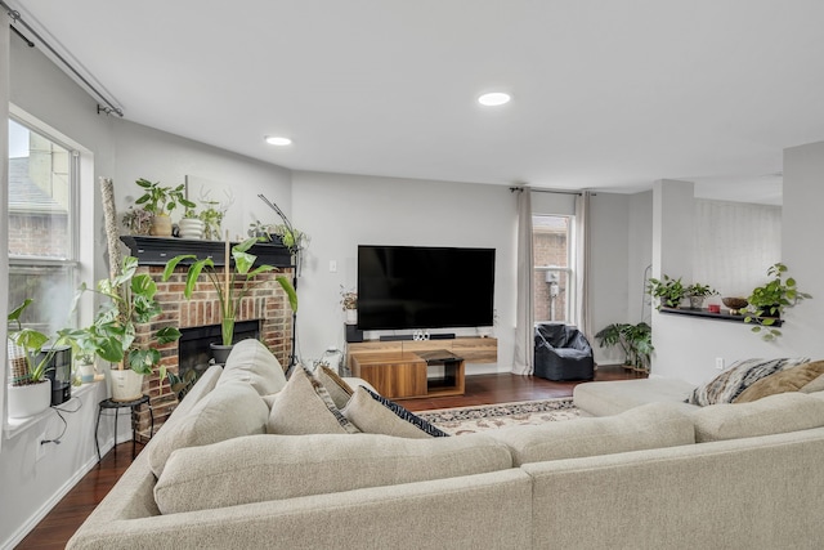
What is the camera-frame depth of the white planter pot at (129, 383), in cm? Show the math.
Edge pixels: (110, 383), (143, 383)
Physical span across the view ≈ 21.2 cm
Span in the image = 143 − 110 = 33 px
Focal length ≈ 450 px
Depth = focal length × physical span / span in the image = 450 × 21.2 / 33 = 289.1 cm
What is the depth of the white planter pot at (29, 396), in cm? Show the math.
Edge pixels: (7, 398), (50, 398)
Physical span across the view ≈ 20.9 cm
Span in the image = 50 − 7 = 43 px
Depth = focal length × physical span / span in the image = 450 × 20.9 / 43 = 218.7 cm
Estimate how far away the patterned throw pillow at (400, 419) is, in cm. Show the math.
Edge pixels: (357, 387), (448, 436)
Physical span across the view ≈ 33.5 cm
Span in the image = √((448 − 357)² + (436 − 387)²) = 103 px
Depth = focal length × physical span / span in the image = 450 × 33.5 / 103 = 146.4 cm
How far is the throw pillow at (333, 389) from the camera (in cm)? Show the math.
Edge pixels: (318, 364), (346, 404)
Physical span across the view ≈ 19.9 cm
Span in the image = √((346 − 318)² + (404 − 364)²) = 49 px
Depth = focal length × physical span / span in the image = 450 × 19.9 / 49 = 182.8 cm
